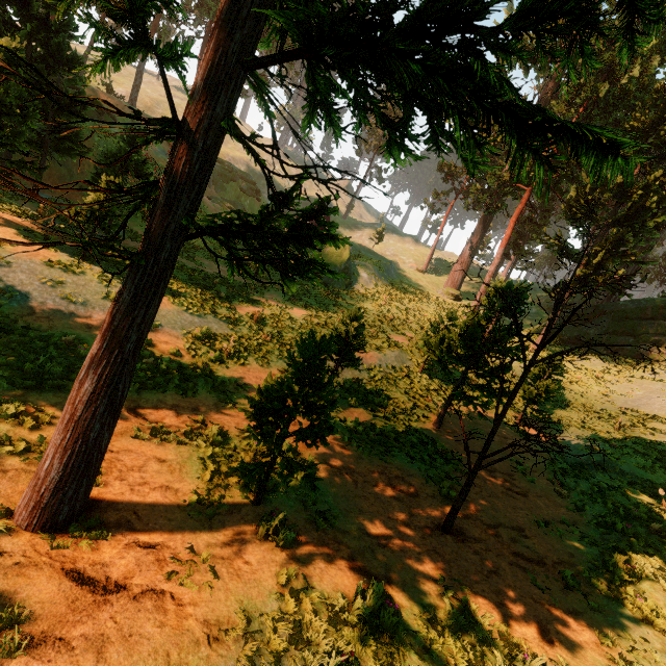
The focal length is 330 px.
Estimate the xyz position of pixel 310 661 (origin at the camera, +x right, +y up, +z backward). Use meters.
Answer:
(-0.27, -3.99, -4.05)

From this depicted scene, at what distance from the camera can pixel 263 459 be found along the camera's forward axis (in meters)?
7.98

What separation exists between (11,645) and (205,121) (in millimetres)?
5671

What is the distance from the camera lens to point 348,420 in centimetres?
1103

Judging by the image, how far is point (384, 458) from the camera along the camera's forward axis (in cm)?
976

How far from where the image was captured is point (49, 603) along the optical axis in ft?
12.0

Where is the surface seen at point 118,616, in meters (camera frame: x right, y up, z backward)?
(-2.45, -3.24, -3.80)

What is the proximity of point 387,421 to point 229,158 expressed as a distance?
6333cm

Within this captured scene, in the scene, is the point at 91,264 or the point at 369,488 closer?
the point at 369,488

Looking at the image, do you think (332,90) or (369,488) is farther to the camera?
(369,488)

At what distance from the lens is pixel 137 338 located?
4.37m

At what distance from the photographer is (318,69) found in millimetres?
3760

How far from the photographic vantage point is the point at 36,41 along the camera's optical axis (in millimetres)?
17312

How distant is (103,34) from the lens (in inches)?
129

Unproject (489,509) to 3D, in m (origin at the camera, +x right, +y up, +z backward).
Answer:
(4.26, -4.80, -9.05)

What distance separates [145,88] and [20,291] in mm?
74188

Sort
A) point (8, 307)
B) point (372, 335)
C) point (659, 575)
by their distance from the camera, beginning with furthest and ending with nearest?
point (372, 335) > point (8, 307) > point (659, 575)

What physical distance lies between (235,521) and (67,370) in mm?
6180

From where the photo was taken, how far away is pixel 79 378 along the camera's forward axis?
4.26 metres

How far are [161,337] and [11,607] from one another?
10.00m

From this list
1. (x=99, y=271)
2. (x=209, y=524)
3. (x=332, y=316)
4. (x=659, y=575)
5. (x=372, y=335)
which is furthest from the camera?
(x=332, y=316)

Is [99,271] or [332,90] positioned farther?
[99,271]

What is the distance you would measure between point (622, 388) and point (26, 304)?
1234 inches
